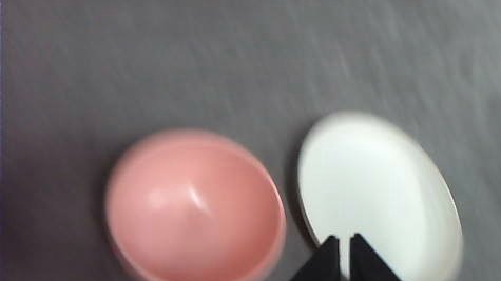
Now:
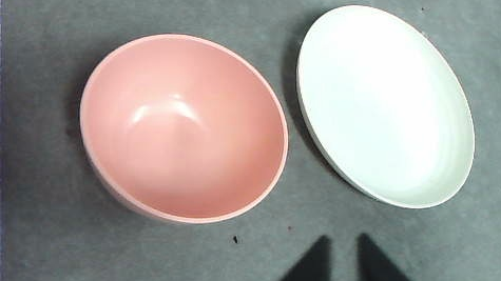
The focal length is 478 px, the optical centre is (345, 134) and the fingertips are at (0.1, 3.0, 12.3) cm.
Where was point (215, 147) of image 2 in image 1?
[219, 232]
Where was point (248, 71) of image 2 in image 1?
[254, 168]
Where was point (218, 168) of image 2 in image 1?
[220, 249]
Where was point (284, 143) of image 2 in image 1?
[280, 231]
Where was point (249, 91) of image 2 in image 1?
[253, 185]
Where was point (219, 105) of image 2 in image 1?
[227, 197]
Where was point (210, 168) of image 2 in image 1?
[213, 249]
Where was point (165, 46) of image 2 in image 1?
[186, 146]
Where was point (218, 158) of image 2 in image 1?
[221, 241]
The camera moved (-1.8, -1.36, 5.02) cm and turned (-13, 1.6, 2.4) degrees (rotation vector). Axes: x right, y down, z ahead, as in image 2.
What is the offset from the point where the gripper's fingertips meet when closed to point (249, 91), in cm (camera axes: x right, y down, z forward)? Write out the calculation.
In image 1: (253, 185)
Lens distortion: small, but the point shifts too little to triangulate reliably
Depth ~ 33.9 cm
Right of the camera = (x - centre x) * depth / focal length = (249 - 345) * 33.9 / 478 = -6.8 cm
Down from the camera = (y - centre y) * depth / focal length = (91 - 134) * 33.9 / 478 = -3.0 cm
From the fingertips = (right, down, depth) - fingertips = (-6.8, -3.0, 33.9) - (0.1, 3.0, 12.3) = (-6.9, -6.0, 21.6) cm
If I closed now, would that point be between the fingertips? no
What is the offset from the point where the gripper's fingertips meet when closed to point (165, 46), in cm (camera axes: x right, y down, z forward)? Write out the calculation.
In image 1: (186, 146)
Lens distortion: small
Without the rotation = (186, 146) rotated by (13, -1.6, -2.4) degrees = (166, 43)
Disparity in y = 43 - 46 = -3 px, too small to triangulate
Depth ~ 30.5 cm
Right of the camera = (x - centre x) * depth / focal length = (165 - 345) * 30.5 / 478 = -11.5 cm
Down from the camera = (y - centre y) * depth / focal length = (46 - 134) * 30.5 / 478 = -5.6 cm
From the fingertips = (right, down, depth) - fingertips = (-11.5, -5.6, 30.5) - (0.1, 3.0, 12.3) = (-11.6, -8.6, 18.2) cm
If I closed now, would that point be between the fingertips? no
